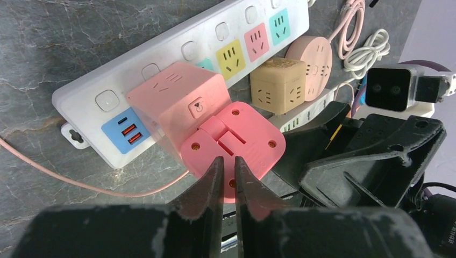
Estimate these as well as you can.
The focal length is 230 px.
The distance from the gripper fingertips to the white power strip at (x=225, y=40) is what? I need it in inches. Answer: 5 inches
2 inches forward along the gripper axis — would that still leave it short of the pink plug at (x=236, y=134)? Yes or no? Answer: no
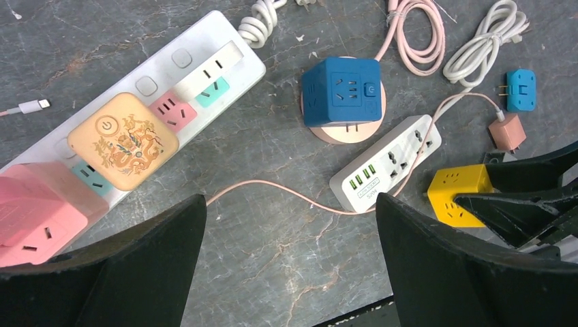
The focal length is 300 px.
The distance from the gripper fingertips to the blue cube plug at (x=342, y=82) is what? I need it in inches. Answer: 6 inches
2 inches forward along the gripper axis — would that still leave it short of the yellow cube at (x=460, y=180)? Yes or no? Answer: yes
